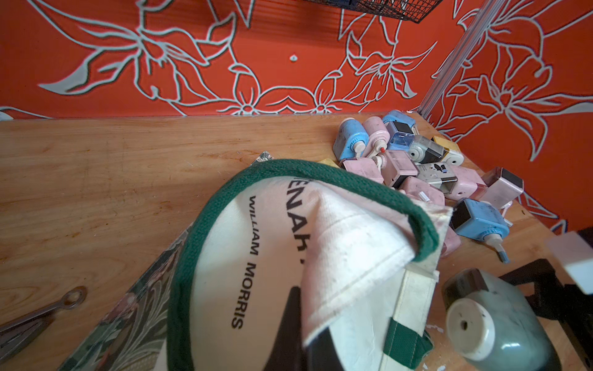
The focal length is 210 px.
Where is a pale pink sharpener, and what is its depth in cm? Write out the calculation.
Pixel: (361, 166)
Edge pixels: (346, 160), (380, 172)
Apparent span = sqrt((380 - 346)**2 + (172 - 160)**2) = 36 px
Real span ~ 7.3 cm
Depth = focal length * real span / apparent span = 210 * 7.3 / 36 = 42.6 cm
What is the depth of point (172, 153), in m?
0.422
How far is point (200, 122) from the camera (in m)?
0.504
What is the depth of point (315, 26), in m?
0.497
